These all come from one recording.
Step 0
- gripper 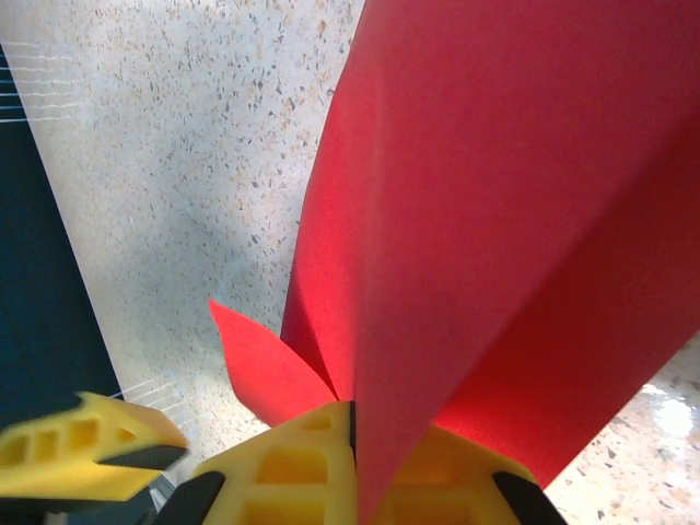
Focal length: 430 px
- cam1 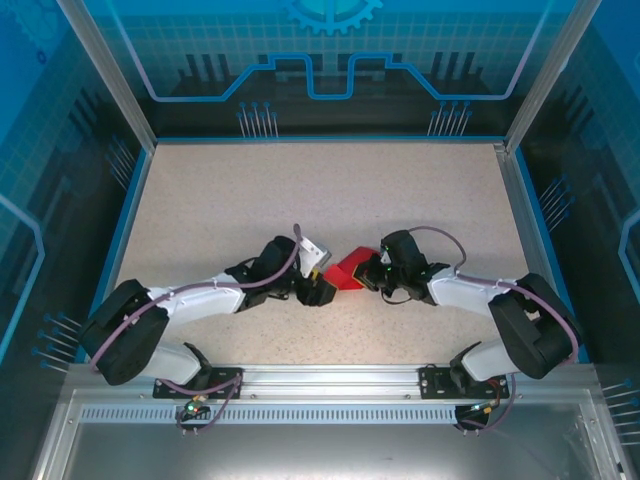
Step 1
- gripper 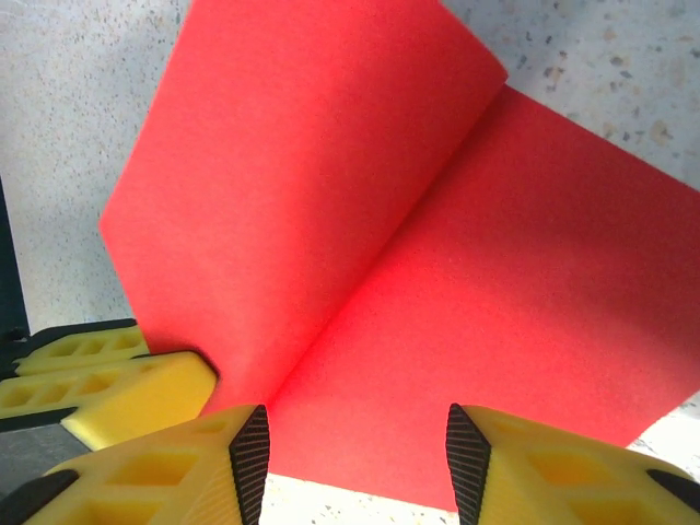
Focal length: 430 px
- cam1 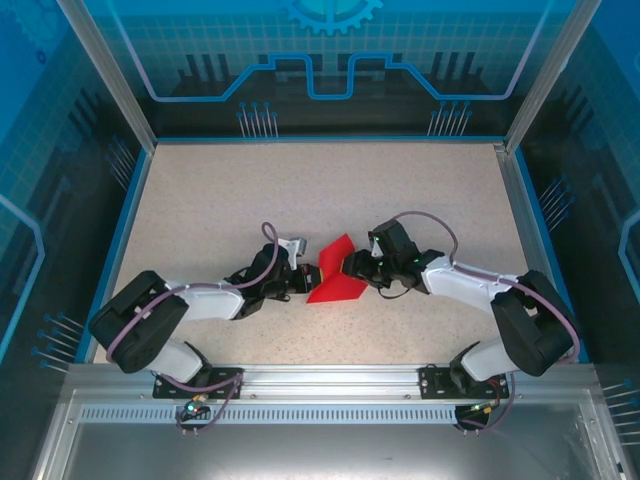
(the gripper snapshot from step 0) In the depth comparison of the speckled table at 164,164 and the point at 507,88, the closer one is the point at 507,88.
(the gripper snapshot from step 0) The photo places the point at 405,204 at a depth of 0.100 m.
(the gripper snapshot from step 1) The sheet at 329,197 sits 0.113 m from the camera.
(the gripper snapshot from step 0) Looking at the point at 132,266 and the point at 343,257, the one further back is the point at 132,266.
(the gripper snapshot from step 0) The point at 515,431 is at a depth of 0.106 m.
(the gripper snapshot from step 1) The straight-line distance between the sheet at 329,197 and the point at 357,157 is 0.013 m.
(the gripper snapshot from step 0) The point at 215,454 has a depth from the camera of 0.345 m.
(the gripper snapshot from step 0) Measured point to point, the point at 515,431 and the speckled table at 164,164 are 0.235 m apart.
